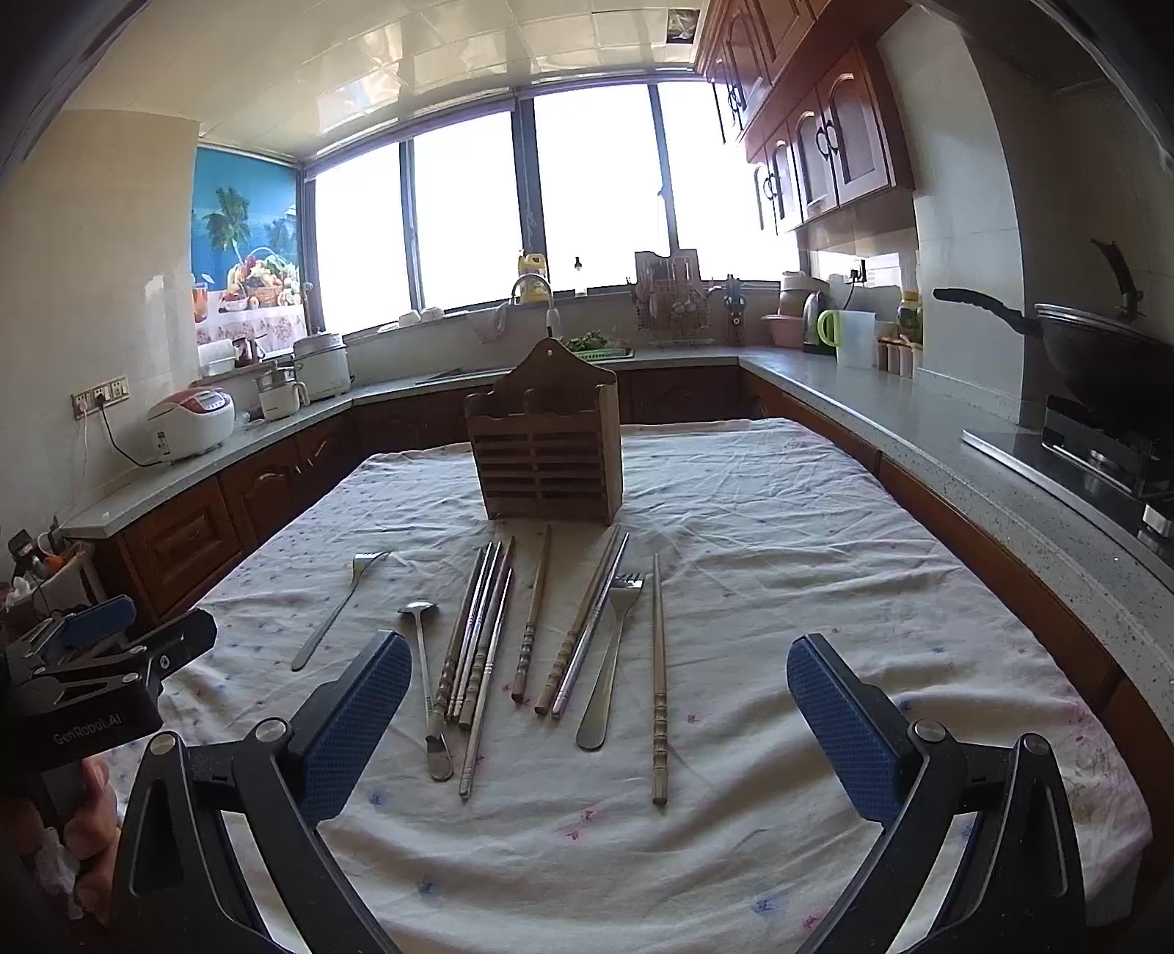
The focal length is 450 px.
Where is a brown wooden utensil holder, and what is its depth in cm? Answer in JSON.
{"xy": [544, 435], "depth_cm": 43.6}
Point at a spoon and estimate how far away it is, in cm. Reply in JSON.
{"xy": [438, 750], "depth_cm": 21.1}
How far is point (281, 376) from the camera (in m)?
1.360
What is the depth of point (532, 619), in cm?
31.7
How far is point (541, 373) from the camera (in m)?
0.477
